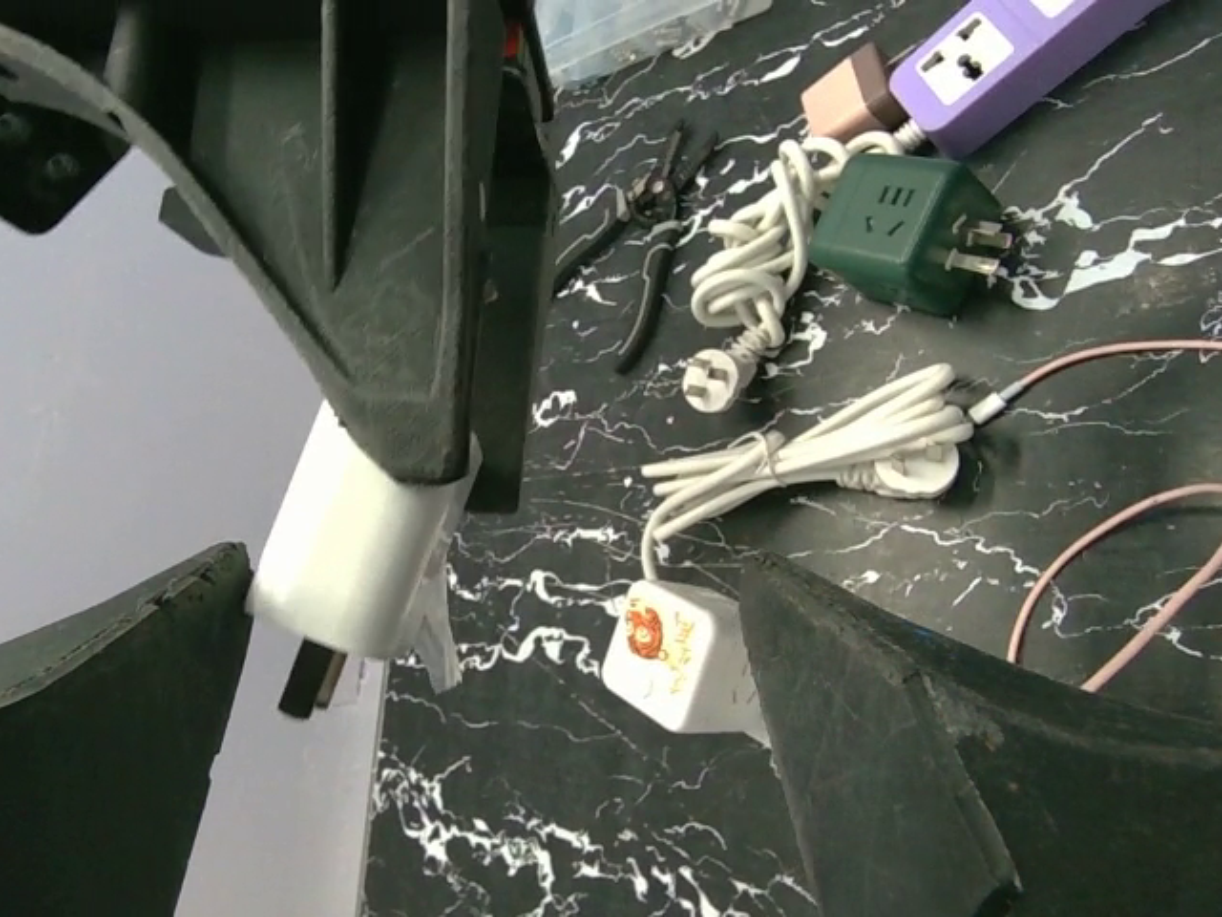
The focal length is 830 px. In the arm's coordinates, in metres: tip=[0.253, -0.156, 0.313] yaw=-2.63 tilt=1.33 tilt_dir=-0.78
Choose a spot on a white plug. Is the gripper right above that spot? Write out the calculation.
White plug: at (716, 377)
Where the gripper would land: (494, 564)
Gap right in the picture ≈ -0.116 m, ignoring height (the point only appears right of the landing spot because of the viewpoint)
Gap up in the picture ≈ 0.158 m
Picture right, in the arm's axes = (cos(yaw), sin(yaw)) = (cos(-2.63), sin(-2.63)) = (-0.872, -0.490)
Picture up, in the arm's axes = (-sin(yaw), cos(yaw)) = (0.490, -0.872)
Move = gap right × picture right + gap up × picture up = -0.116 × (-0.872, -0.490) + 0.158 × (0.490, -0.872) = (0.179, -0.081) m
Target = tip + move = (0.253, -0.156) + (0.179, -0.081) = (0.432, -0.237) m
Length of the move = √(0.179² + (-0.081)²) = 0.196 m
Lined up (within 0.02 m)? 0.196 ≥ 0.02, so no
